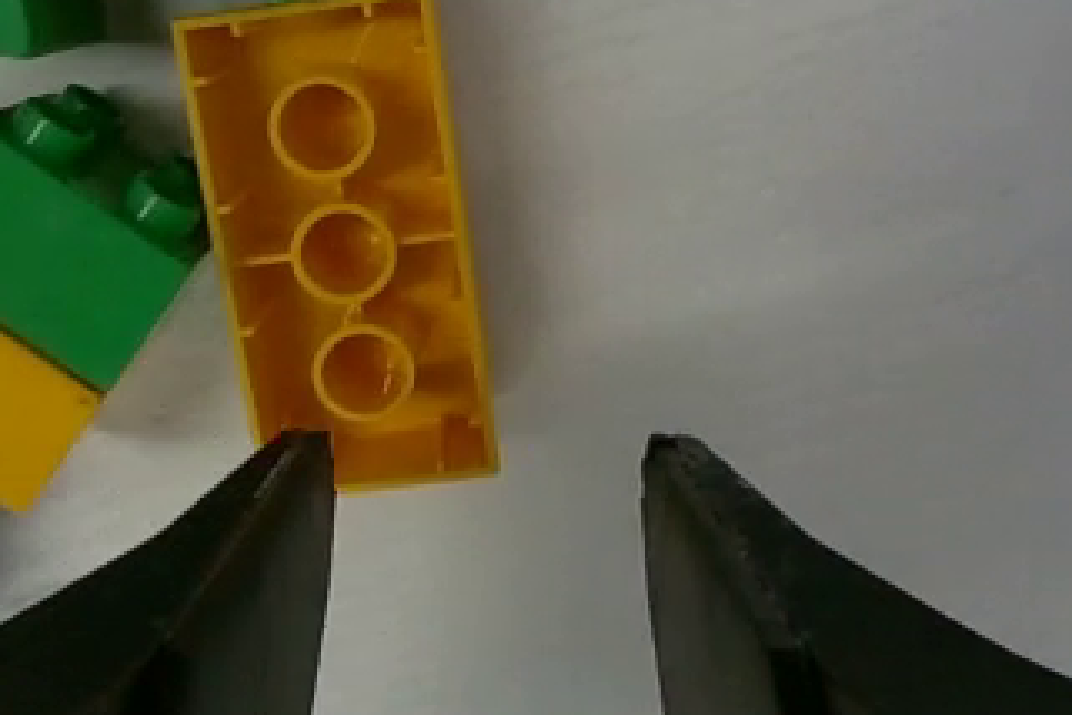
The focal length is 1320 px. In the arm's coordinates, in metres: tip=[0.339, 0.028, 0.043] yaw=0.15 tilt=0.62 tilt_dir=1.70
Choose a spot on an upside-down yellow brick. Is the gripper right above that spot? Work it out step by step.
Upside-down yellow brick: pixel (338, 235)
Going straight down, the gripper lands at: (484, 398)
Error right in the picture ≈ -0.018 m
Error up in the picture ≈ 0.022 m
Picture right, in the arm's axes = (cos(yaw), sin(yaw)) = (cos(0.15), sin(0.15)) = (0.989, 0.149)
Picture up, in the arm's axes = (-sin(yaw), cos(yaw)) = (-0.149, 0.989)
Move = error right × picture right + error up × picture up = -0.018 × (0.989, 0.149) + 0.022 × (-0.149, 0.989) = (-0.021, 0.019) m
New position = tip + move = (0.339, 0.028) + (-0.021, 0.019) = (0.318, 0.047) m
Distance to move = √((-0.021)² + 0.019²) = 0.028 m
Lined up (within 0.02 m)? 0.028 ≥ 0.02, so no
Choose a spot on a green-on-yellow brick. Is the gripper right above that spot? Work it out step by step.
Green-on-yellow brick: pixel (31, 299)
Going straight down, the gripper lands at: (484, 398)
Error right in the picture ≈ -0.054 m
Error up in the picture ≈ 0.017 m
Picture right, in the arm's axes = (cos(yaw), sin(yaw)) = (cos(0.15), sin(0.15)) = (0.989, 0.149)
Picture up, in the arm's axes = (-sin(yaw), cos(yaw)) = (-0.149, 0.989)
Move = error right × picture right + error up × picture up = -0.054 × (0.989, 0.149) + 0.017 × (-0.149, 0.989) = (-0.056, 0.009) m
New position = tip + move = (0.339, 0.028) + (-0.056, 0.009) = (0.283, 0.037) m
Distance to move = √((-0.056)² + 0.009²) = 0.057 m
Lined up (within 0.02 m)? 0.057 ≥ 0.02, so no
